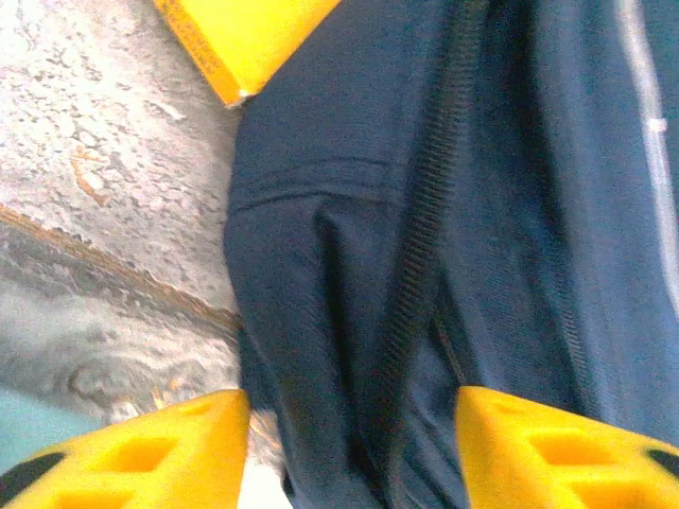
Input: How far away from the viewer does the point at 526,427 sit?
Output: In camera coordinates, the point at 526,427 has a depth of 6.9 centimeters.
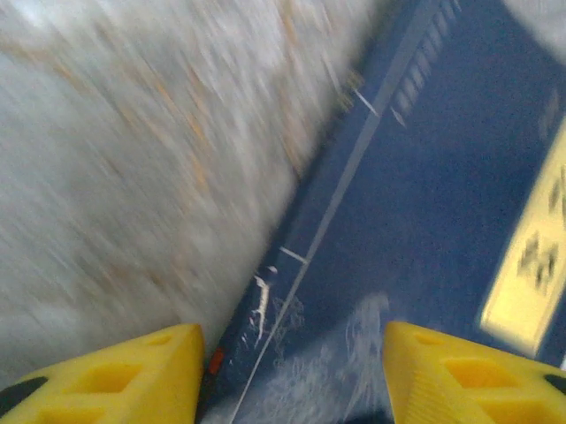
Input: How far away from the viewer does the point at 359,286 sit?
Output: In camera coordinates, the point at 359,286 has a depth of 10.4 centimeters.
